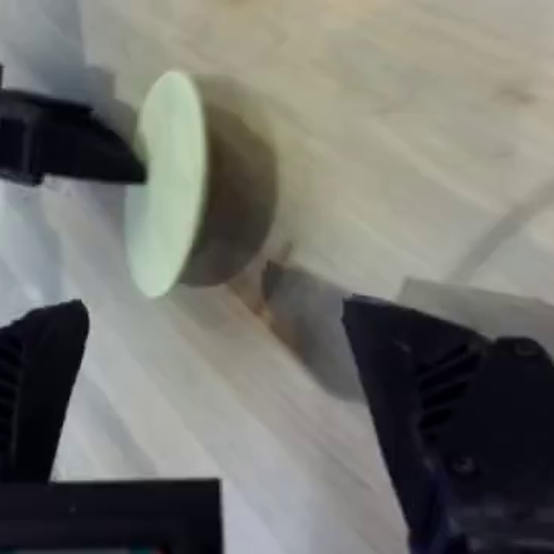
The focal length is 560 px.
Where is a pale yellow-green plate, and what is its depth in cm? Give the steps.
Position in the image: (165, 202)
Edges: (151, 296), (185, 74)
Size in the image = sqrt((185 - 151)^2 + (296 - 74)^2) = 225 px
Actual size ≈ 10.8 cm
Distance from the camera = focal length * actual size / size in the image = 560 * 10.8 / 225 = 26.9 cm
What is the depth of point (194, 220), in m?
0.244
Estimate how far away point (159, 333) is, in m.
0.339
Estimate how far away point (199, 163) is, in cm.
24.0
